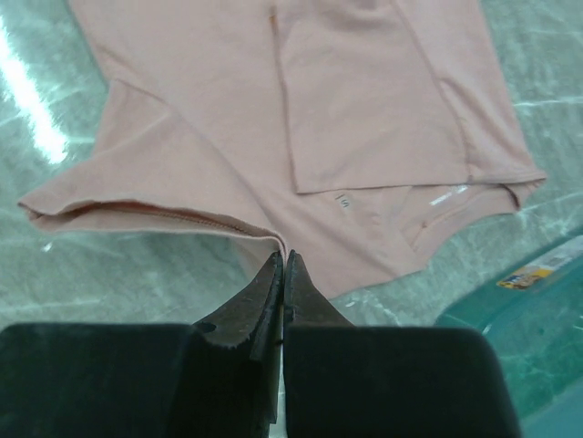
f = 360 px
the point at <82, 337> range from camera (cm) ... 3.3
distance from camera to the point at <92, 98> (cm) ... 26.9
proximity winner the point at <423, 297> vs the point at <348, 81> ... point at <348, 81>
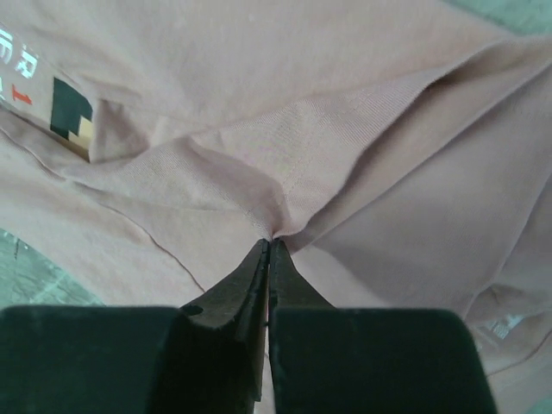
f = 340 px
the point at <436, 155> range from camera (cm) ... 13.4
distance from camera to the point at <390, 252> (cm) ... 15.3
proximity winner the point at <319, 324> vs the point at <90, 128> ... point at <319, 324>
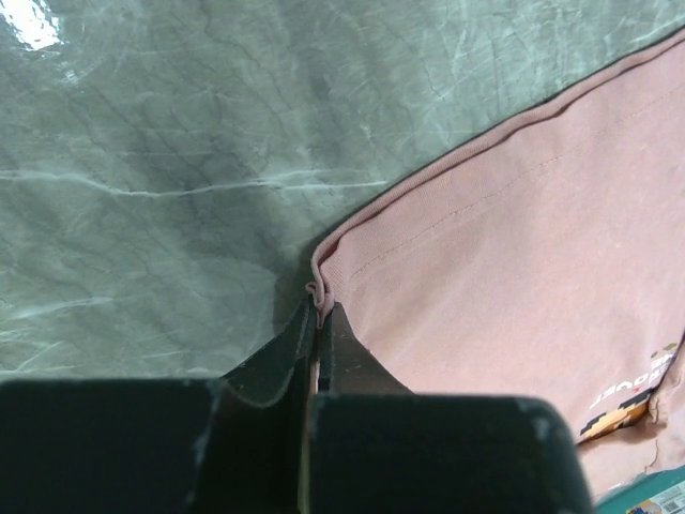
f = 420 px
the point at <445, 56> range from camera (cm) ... 12.7
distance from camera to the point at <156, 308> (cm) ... 14.3
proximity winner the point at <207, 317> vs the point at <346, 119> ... point at <346, 119>
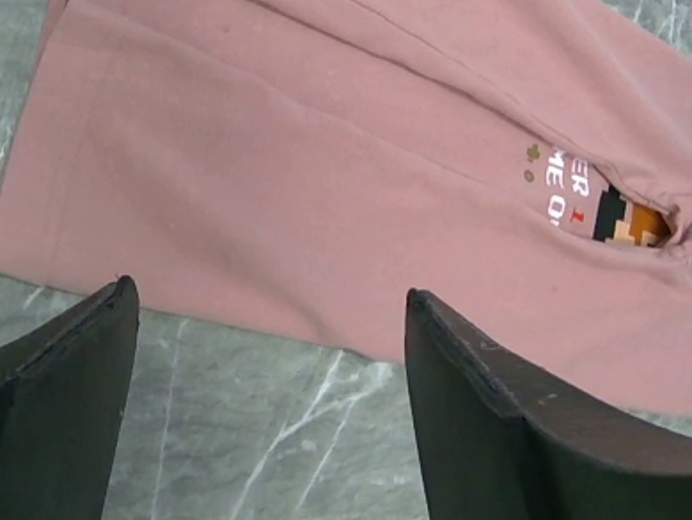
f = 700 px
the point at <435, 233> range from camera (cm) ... 37.1
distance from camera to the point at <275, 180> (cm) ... 32.2
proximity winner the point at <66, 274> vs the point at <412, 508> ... point at <66, 274>
